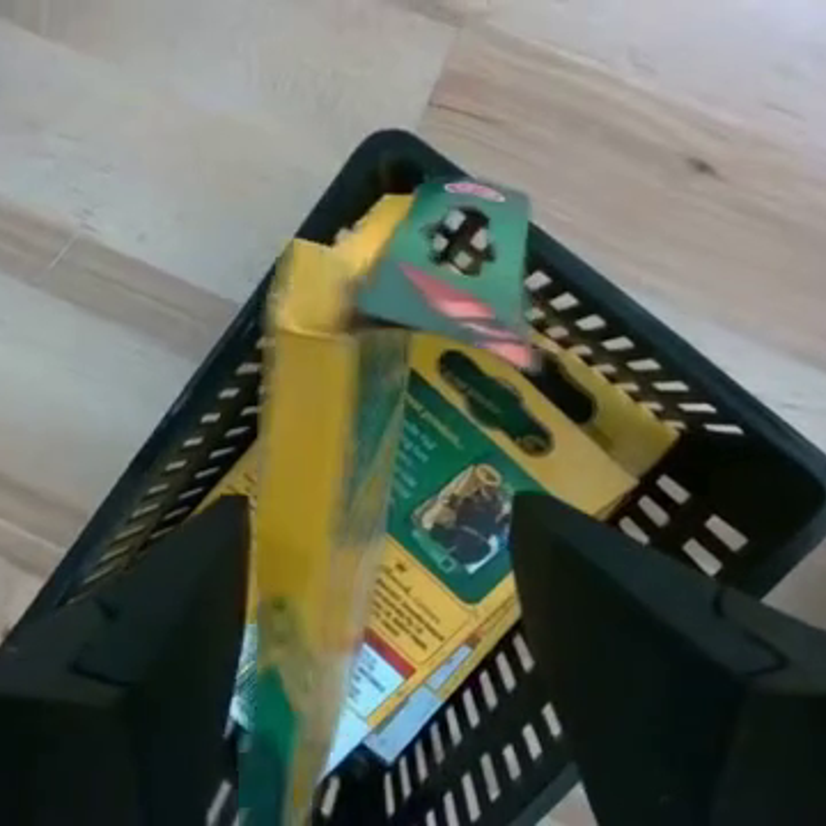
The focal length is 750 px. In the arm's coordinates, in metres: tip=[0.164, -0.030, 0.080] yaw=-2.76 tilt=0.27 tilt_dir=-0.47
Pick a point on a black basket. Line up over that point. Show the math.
Black basket: at (735, 503)
Spot straight below the gripper: (426, 442)
Offset right in the picture ~ 0.064 m
Offset up in the picture ~ -0.007 m
Picture right, in the arm's axes = (cos(yaw), sin(yaw)) = (cos(-2.76), sin(-2.76)) = (-0.928, -0.372)
Picture up, in the arm's axes = (-sin(yaw), cos(yaw)) = (0.372, -0.928)
Move = offset right * picture right + offset up * picture up = 0.064 * (-0.928, -0.372) + (-0.007) * (0.372, -0.928) = (-0.062, -0.017) m
Target = tip + move = (0.164, -0.030) + (-0.062, -0.017) = (0.102, -0.047) m
Distance to move = sqrt((-0.062)**2 + (-0.017)**2) = 0.064 m
Lined up before the move (within 0.02 m)? 0.064 >= 0.02, so no
